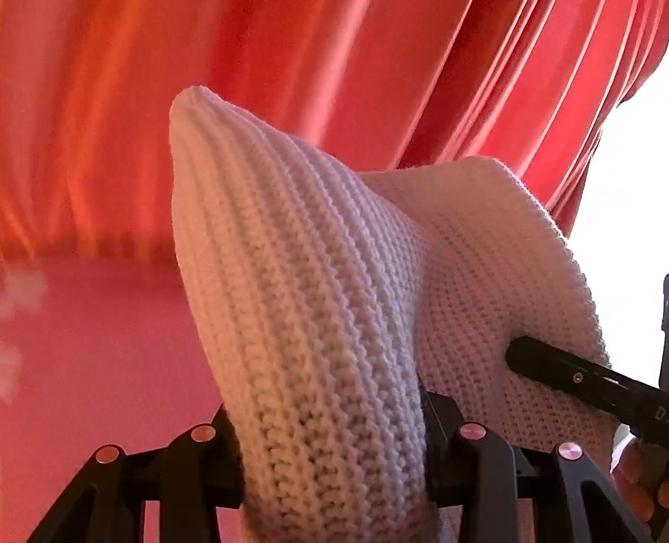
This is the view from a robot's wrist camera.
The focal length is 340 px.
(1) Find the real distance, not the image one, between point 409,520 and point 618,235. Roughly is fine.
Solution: 46 in
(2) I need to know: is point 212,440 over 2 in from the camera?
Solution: yes
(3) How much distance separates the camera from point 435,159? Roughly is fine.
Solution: 20 in
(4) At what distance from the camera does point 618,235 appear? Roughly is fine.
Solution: 31 in
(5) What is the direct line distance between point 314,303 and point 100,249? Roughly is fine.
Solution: 20 in
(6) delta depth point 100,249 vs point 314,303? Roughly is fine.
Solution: 14 in
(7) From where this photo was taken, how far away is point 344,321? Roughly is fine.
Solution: 3 in
